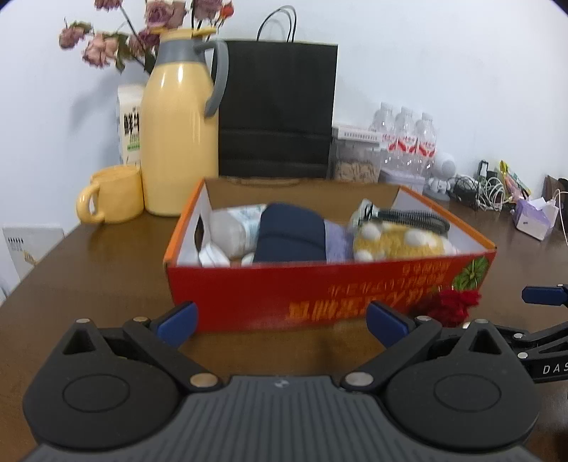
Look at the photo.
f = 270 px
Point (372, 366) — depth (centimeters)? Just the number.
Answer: 6.5
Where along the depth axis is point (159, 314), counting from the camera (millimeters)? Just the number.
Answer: 218
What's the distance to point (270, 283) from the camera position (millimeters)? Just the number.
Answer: 182
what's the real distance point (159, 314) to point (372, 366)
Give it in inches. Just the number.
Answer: 8.2
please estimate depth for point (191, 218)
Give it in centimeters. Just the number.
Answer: 25.3
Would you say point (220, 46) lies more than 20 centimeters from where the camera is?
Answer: Yes.
